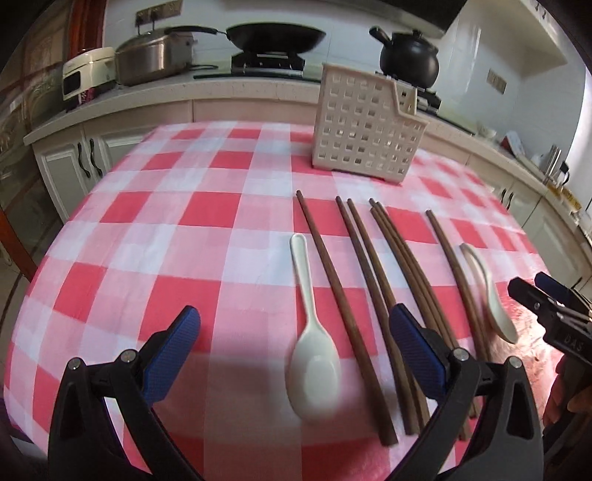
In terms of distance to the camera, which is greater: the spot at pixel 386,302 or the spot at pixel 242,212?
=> the spot at pixel 242,212
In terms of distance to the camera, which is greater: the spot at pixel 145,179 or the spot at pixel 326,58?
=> the spot at pixel 326,58
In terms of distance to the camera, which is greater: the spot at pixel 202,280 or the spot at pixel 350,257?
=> the spot at pixel 350,257
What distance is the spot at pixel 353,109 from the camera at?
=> roughly 237 millimetres
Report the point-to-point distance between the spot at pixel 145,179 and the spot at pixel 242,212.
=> roughly 161 millimetres
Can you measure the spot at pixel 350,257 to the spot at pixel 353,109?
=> roughly 180 millimetres
